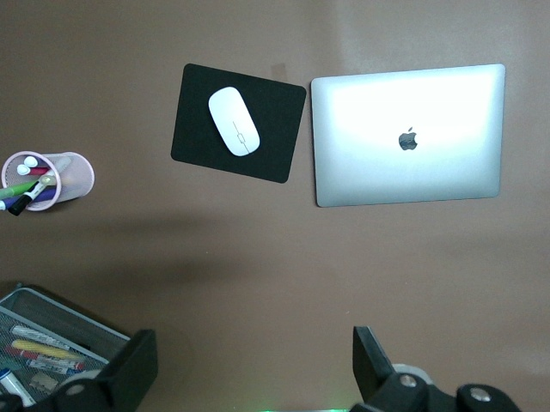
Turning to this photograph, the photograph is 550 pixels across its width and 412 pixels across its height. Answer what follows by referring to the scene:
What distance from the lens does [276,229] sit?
1.924 feet

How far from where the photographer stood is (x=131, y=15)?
535 mm

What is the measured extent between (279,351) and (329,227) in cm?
25.7

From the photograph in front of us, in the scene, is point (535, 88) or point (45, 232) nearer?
point (535, 88)

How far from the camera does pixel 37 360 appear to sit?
575 mm

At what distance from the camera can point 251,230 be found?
23.20 inches

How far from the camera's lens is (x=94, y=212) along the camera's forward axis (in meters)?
0.599

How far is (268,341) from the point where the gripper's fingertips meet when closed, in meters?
0.498

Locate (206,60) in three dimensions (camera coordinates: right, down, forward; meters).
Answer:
(-0.116, -0.244, 0.541)

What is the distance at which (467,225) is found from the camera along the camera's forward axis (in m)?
0.566

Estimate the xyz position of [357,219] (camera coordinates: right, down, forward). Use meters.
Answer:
(0.138, 0.017, 0.575)

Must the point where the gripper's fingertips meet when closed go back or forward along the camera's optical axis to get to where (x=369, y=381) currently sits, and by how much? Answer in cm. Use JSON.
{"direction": "back", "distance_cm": 4.4}

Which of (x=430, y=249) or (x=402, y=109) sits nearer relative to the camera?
(x=402, y=109)

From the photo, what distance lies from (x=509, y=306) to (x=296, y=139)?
481mm

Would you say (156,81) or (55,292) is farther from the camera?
(55,292)

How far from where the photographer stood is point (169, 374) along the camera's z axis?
650 mm

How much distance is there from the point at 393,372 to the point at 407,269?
51.3 centimetres

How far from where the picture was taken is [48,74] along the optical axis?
0.559 metres

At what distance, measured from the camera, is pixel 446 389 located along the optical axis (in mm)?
623

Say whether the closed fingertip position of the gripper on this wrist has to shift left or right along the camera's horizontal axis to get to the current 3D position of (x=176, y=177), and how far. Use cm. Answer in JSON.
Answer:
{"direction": "left", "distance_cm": 16.6}

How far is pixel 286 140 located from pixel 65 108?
1.260 feet

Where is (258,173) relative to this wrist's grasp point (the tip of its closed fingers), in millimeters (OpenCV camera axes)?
(-23, -124, 407)

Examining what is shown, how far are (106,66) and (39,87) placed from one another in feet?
0.412

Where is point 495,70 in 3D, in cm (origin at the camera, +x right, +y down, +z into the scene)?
(34.0, -21.7, 51.5)

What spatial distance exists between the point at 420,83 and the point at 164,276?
0.550 meters
